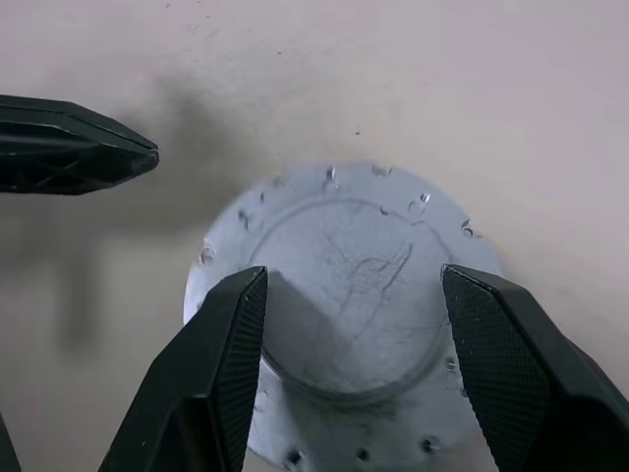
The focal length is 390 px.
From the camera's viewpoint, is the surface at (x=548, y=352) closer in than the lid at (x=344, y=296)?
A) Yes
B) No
A) Yes
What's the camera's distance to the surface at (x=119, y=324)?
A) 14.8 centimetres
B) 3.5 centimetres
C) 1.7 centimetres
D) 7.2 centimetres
A) 14.8 centimetres
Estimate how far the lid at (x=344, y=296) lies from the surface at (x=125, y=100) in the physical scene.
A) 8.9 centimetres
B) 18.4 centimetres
B) 18.4 centimetres
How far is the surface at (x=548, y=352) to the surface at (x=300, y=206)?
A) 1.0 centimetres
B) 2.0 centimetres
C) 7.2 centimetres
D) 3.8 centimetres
C) 7.2 centimetres
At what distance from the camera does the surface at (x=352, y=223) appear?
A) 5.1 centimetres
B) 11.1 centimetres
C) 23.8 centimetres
B) 11.1 centimetres
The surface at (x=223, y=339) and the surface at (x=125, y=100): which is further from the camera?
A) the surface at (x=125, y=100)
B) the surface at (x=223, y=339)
A) the surface at (x=125, y=100)
